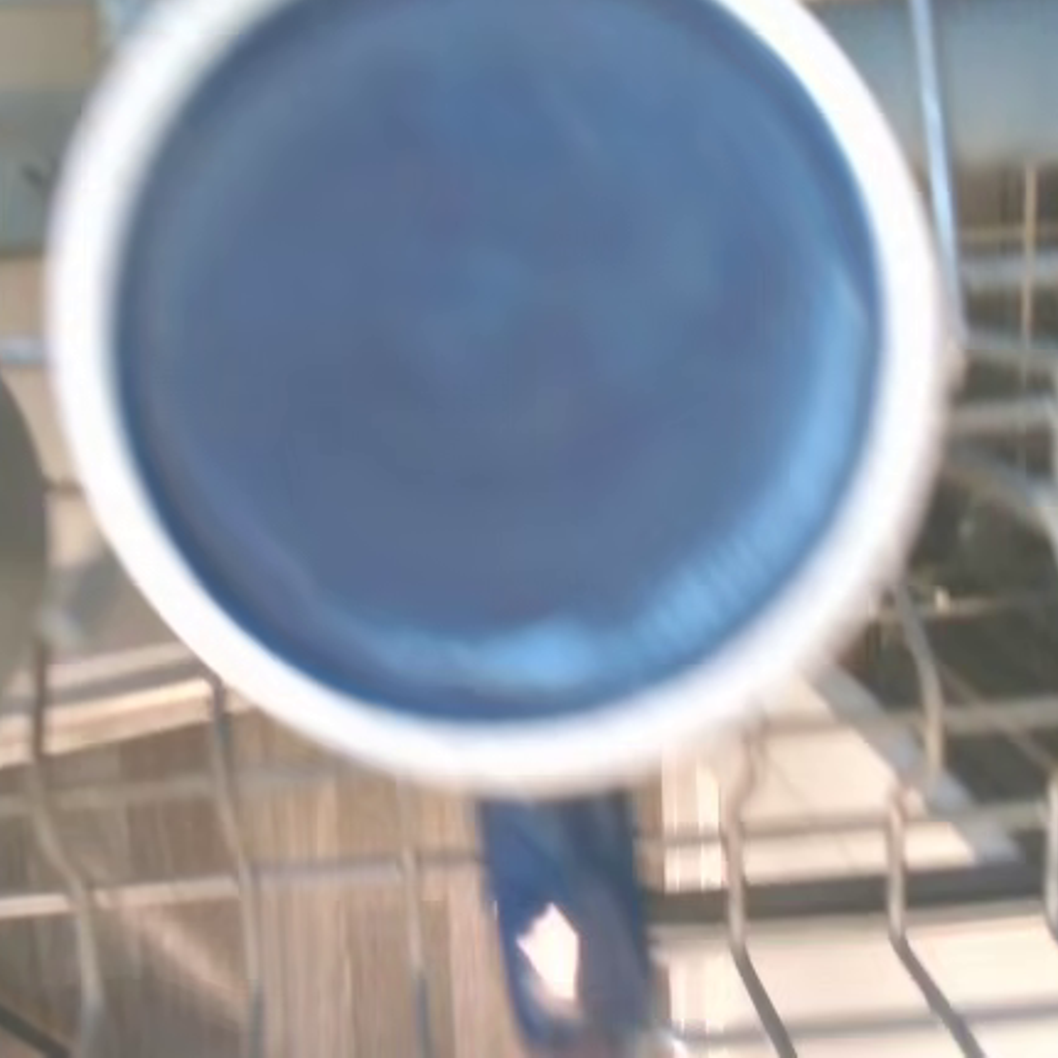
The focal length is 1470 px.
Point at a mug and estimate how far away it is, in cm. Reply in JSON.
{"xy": [503, 362], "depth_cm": 14.6}
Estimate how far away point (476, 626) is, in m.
0.142
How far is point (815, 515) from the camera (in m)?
0.138
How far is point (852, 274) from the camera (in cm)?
13.8
